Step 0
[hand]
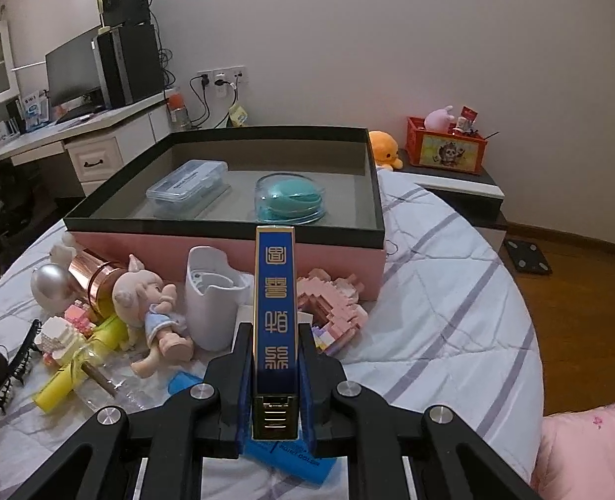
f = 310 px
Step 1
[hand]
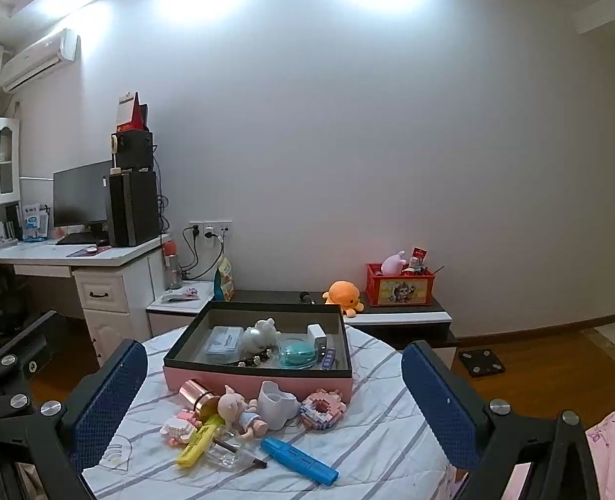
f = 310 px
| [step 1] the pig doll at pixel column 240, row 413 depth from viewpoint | 0.34 m |
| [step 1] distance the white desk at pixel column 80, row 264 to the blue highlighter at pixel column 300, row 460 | 1.32 m |
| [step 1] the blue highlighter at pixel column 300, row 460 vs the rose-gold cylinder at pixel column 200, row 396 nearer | the blue highlighter |
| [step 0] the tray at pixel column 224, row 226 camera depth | 0.20 m |
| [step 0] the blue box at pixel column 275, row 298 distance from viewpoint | 0.11 m |
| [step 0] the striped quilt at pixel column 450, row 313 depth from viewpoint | 0.20 m |
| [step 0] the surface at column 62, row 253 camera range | 0.20 m |
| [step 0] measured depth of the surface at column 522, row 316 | 0.20 m |
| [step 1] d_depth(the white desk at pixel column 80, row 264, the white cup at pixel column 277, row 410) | 0.77 m |
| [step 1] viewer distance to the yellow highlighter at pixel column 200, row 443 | 0.29 m |
